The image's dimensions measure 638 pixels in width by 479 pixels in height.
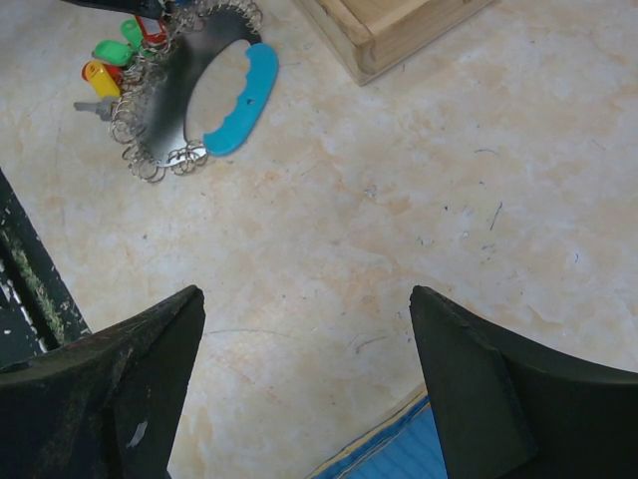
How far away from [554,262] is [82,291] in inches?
15.61

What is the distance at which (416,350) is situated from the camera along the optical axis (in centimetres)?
29.8

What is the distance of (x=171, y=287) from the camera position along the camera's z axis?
33.5 centimetres

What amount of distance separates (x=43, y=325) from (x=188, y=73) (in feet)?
0.89

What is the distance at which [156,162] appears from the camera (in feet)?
1.18

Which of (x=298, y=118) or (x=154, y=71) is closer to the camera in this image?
(x=298, y=118)

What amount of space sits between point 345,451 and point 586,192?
10.65 inches

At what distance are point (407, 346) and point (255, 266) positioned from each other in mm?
138

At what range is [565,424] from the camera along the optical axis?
0.06 meters

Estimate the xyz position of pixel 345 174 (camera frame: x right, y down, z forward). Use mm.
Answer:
(23, -58, 332)

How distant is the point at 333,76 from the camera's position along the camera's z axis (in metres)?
0.35

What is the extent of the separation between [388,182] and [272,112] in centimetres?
12.3

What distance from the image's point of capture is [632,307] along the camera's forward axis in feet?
0.93

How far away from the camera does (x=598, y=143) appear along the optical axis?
0.31m

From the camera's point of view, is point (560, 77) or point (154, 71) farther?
point (154, 71)

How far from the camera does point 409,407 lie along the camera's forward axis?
28.0 cm

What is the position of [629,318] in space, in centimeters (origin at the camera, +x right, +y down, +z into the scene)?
(22.7, 5.6, 28.2)

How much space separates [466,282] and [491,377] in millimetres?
229

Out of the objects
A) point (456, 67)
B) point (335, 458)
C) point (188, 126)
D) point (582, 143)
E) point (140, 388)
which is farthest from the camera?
point (188, 126)

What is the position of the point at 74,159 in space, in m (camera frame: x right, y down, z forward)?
(-0.236, -0.081, 0.374)

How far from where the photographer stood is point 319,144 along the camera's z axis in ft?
1.12

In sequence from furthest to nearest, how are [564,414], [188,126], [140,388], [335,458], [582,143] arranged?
[188,126] → [582,143] → [335,458] → [140,388] → [564,414]
